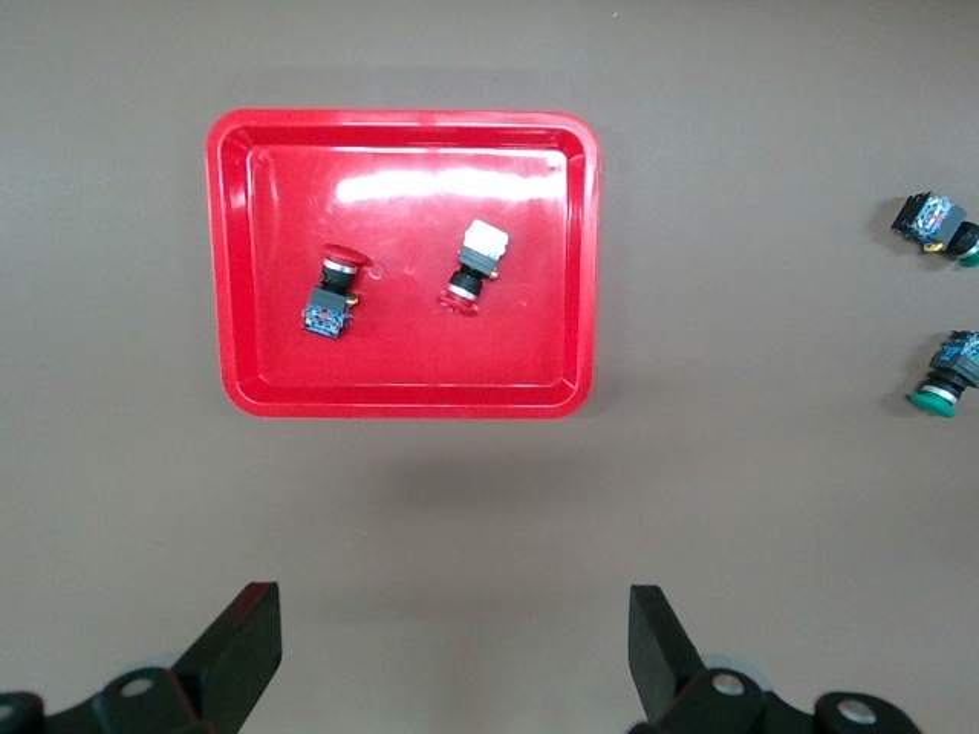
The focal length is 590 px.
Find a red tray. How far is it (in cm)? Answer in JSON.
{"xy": [389, 184], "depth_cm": 52.5}
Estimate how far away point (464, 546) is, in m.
0.59
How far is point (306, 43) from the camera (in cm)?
50.3
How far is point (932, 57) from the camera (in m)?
0.51
